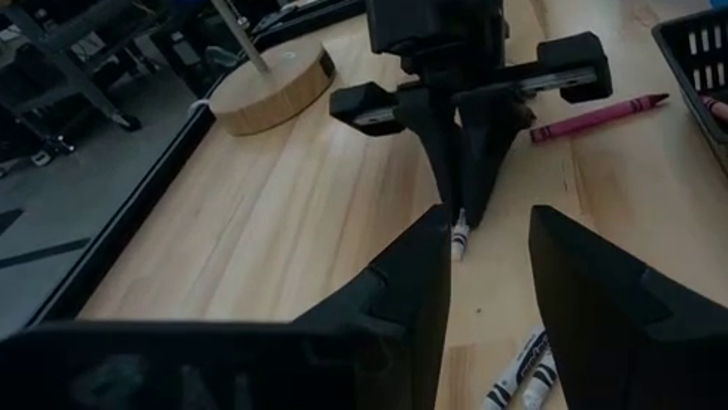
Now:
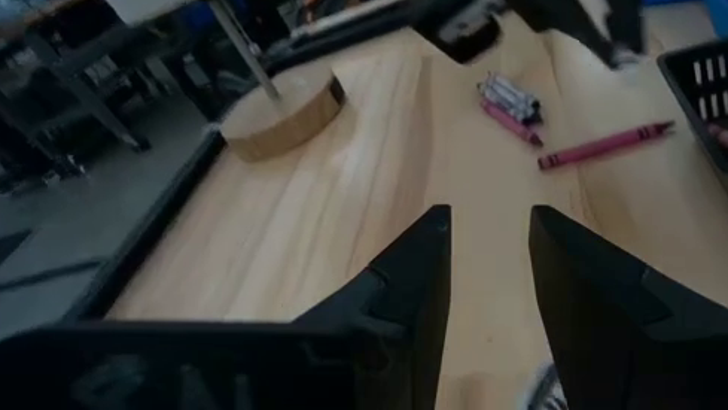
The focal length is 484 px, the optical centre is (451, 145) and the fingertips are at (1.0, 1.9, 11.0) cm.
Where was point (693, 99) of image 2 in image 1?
[687, 70]
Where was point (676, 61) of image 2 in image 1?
[671, 32]
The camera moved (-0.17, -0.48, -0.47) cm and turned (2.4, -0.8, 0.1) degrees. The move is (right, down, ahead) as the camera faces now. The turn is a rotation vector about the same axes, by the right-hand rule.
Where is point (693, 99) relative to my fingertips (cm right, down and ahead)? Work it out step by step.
Same point in image 1: (687, 70)
Lens distortion: small
Without the rotation = (687, 70) rotated by (-2.4, 0.8, -0.1) degrees = (694, 90)
Shift in y = 90 - 99 = -9 px, too small to triangulate
Estimated depth ≈ 29.3 cm
Right of the camera ≈ 14.8 cm
Down from the camera ≈ -2.9 cm
From the fingertips = (right, down, depth) - fingertips = (14.8, -2.9, 29.3) - (1.0, 1.9, 11.0) = (13.8, -4.8, 18.3) cm
Between the fingers? no
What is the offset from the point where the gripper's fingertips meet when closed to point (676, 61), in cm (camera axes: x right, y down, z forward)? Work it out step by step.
Same point in image 1: (671, 32)
Lens distortion: small
Without the rotation = (671, 32) rotated by (-2.4, 0.8, -0.1) degrees = (677, 52)
Shift in y = 52 - 61 = -9 px, too small to triangulate
Estimated depth ≈ 28.5 cm
Right of the camera ≈ 13.4 cm
Down from the camera ≈ -5.0 cm
From the fingertips = (right, down, depth) - fingertips = (13.4, -5.0, 28.5) - (1.0, 1.9, 11.0) = (12.4, -6.9, 17.5) cm
Between the fingers? no
